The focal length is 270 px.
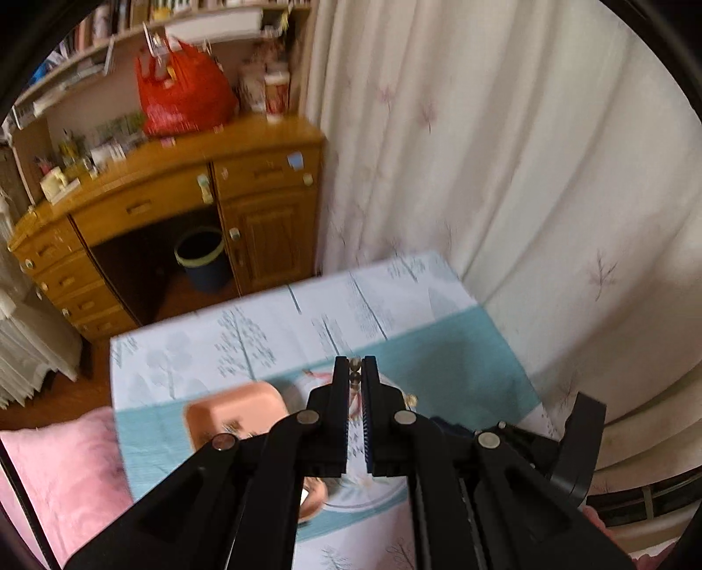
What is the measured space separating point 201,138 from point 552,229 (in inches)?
36.75

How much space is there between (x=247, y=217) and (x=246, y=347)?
1.948 feet

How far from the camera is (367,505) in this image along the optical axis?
274 millimetres

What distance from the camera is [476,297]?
50.7cm

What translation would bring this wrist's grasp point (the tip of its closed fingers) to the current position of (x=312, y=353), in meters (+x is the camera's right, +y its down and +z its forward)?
(-0.055, 0.048, 0.262)

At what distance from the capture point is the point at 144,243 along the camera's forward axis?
101.0cm

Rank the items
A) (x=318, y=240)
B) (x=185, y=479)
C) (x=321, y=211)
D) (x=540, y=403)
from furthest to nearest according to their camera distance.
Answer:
1. (x=318, y=240)
2. (x=321, y=211)
3. (x=540, y=403)
4. (x=185, y=479)

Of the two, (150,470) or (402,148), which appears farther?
(402,148)

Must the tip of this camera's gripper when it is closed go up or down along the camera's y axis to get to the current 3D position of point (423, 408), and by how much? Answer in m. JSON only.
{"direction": "down", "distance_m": 0.129}

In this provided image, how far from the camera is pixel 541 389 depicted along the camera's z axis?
0.390 metres

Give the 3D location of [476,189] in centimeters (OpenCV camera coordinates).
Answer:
(22.6, -19.3, 41.8)

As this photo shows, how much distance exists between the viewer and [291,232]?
97.1cm

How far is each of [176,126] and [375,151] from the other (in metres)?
0.631

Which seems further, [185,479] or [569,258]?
[569,258]

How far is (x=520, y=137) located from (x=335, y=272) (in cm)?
80.1

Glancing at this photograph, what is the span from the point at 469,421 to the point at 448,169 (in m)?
0.460

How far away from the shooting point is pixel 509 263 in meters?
0.409

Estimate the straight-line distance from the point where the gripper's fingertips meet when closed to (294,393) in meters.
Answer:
0.255

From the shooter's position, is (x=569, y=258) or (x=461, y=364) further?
(x=461, y=364)

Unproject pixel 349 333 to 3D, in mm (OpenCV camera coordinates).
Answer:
(-1, 57, 421)

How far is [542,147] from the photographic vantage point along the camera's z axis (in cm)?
27.3

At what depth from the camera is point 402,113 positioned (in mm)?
430

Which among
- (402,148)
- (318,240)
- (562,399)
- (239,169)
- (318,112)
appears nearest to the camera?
(562,399)

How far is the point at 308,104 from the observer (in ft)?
2.506

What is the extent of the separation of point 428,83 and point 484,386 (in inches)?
22.07

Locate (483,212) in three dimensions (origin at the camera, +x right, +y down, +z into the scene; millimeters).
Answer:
(238, -151, 421)

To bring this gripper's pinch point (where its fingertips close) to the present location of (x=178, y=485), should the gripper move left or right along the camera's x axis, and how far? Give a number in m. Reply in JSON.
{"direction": "left", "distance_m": 0.042}
